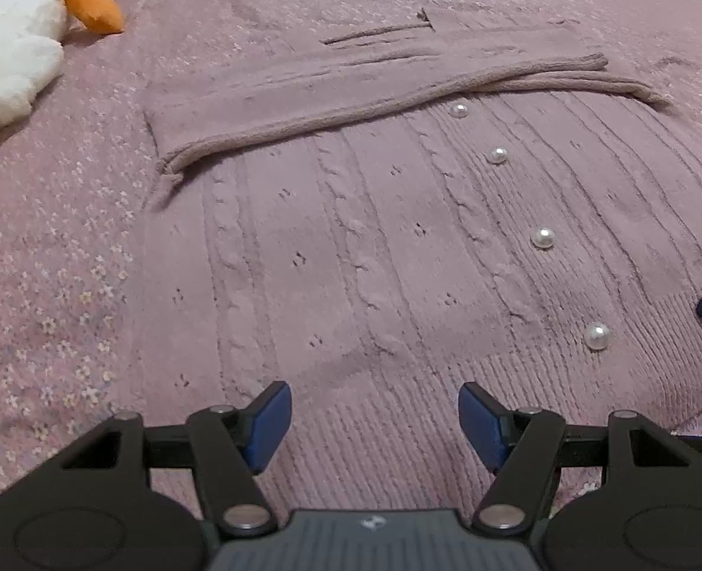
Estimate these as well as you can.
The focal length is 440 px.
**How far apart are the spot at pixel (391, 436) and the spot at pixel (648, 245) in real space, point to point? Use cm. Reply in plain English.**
Close to 19 cm.

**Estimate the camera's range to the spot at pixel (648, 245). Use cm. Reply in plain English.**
Roughly 22 cm.

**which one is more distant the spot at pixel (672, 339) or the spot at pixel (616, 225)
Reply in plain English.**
The spot at pixel (616, 225).

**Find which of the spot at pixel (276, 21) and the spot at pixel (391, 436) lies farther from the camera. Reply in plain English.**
The spot at pixel (276, 21), it's more distant.

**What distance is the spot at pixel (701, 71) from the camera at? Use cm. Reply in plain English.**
Somewhere near 37 cm.

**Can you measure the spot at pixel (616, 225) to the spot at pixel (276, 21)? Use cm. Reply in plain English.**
48 cm

